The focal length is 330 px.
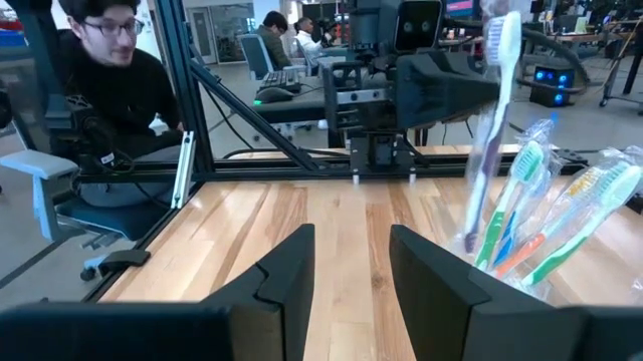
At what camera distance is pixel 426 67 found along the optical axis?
257 mm

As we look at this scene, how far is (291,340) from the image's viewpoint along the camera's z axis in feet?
0.224

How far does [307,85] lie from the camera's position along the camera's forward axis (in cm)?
120.9

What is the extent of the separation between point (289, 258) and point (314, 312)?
0.971ft

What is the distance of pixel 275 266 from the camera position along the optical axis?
7.3 centimetres

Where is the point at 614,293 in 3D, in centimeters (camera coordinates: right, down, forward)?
(31.6, 12.1, 34.9)

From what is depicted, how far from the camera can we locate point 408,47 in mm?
296

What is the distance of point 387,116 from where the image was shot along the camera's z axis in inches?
11.43

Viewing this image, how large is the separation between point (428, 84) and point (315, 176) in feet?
1.350

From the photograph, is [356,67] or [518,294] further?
[356,67]

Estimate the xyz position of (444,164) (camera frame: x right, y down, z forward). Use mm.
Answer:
(247, -33, 654)

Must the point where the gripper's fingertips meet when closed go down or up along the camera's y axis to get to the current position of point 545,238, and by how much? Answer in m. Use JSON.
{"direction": "down", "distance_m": 0.027}

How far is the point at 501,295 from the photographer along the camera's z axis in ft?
0.202

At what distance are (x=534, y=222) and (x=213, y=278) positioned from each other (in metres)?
0.352

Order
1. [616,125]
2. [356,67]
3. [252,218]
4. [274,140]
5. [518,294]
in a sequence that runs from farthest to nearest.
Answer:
[616,125], [274,140], [252,218], [356,67], [518,294]

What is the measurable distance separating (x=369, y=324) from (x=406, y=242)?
274 mm

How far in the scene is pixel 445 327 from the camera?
0.068 meters

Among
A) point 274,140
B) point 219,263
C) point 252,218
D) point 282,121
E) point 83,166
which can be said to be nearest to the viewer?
point 219,263

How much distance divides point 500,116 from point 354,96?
0.110 meters

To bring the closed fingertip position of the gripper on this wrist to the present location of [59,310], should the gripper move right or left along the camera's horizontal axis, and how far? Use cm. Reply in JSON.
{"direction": "left", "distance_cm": 3.9}

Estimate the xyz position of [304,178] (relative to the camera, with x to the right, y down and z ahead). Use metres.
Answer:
(-0.033, -0.005, 0.654)

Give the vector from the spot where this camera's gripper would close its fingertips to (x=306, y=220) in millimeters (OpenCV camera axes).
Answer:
(-33, 43, 408)

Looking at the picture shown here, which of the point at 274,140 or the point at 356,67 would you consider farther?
the point at 274,140

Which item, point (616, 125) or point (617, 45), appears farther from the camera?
point (617, 45)

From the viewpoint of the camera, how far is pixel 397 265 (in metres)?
0.096

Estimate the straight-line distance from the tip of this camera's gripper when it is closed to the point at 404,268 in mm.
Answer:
24

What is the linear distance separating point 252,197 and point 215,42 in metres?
4.865
